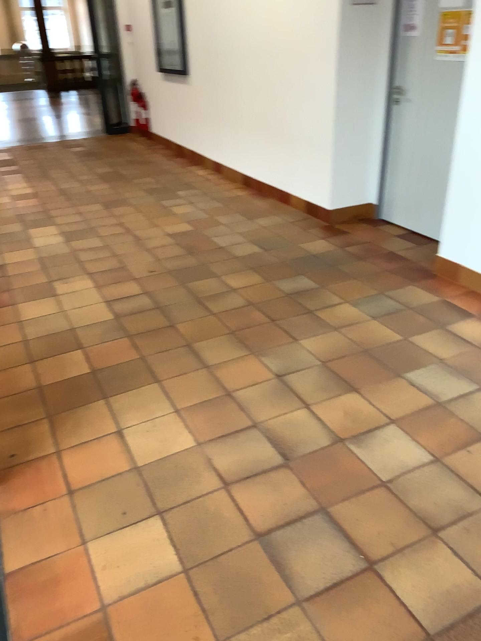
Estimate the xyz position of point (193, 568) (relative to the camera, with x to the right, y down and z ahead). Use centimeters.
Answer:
(-14, 78, 162)

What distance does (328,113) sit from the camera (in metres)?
4.05

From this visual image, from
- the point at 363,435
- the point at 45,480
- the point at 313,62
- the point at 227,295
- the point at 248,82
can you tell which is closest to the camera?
the point at 45,480

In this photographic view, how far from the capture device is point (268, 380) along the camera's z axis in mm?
2480

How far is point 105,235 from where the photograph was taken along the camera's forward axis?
4.35 meters

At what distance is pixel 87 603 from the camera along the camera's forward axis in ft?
5.03

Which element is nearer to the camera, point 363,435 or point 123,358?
point 363,435

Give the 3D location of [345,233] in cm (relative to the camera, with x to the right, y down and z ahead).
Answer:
(84, -64, 423)

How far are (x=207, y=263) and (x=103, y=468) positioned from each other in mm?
2024

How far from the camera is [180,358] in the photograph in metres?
2.68

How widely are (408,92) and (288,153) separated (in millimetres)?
1111

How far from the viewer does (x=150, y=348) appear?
278 cm

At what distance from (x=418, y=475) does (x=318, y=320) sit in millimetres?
1213

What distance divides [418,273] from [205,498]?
230 centimetres

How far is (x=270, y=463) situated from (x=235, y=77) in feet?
13.2

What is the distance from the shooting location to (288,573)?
159cm

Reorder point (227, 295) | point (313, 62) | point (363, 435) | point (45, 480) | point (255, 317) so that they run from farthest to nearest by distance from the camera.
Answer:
point (313, 62)
point (227, 295)
point (255, 317)
point (363, 435)
point (45, 480)

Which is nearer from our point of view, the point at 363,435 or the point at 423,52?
the point at 363,435

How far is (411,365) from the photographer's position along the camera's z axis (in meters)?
2.55

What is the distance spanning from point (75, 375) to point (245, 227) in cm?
225

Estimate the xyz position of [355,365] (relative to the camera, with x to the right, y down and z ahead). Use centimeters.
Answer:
(56, 25, 257)

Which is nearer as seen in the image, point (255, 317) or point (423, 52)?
point (255, 317)

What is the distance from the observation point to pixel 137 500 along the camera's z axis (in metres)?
1.86
